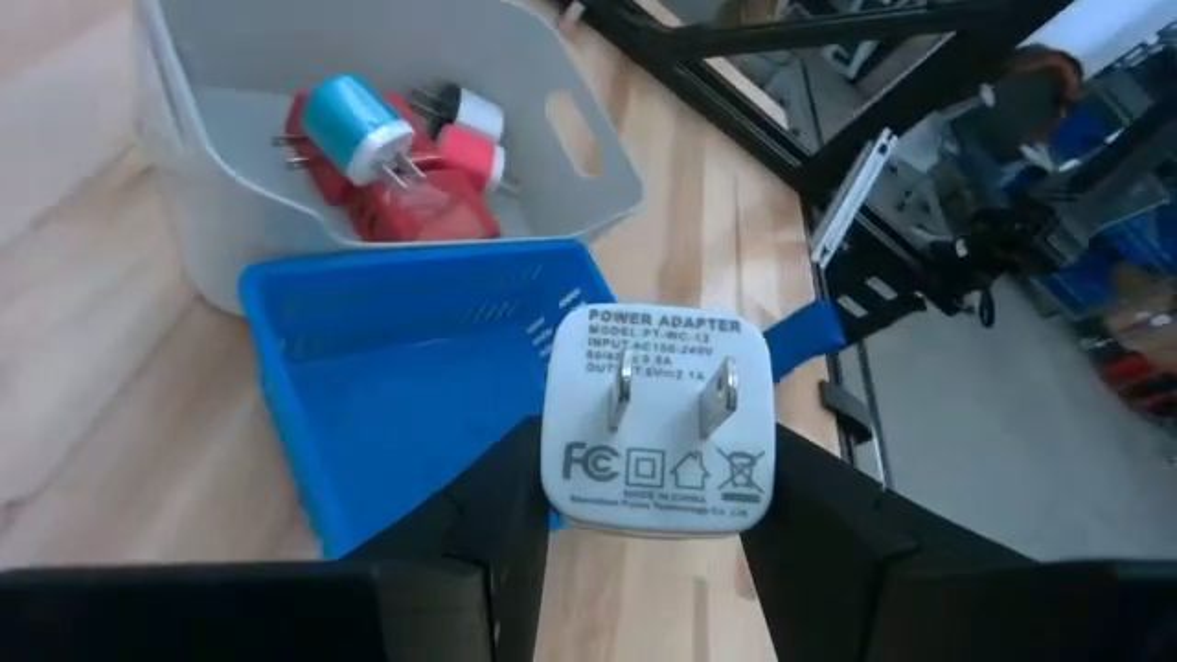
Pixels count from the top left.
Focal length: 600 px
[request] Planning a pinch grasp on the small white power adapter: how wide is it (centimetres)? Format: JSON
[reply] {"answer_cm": 3.3}
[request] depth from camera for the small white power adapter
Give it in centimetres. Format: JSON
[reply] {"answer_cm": 8.4}
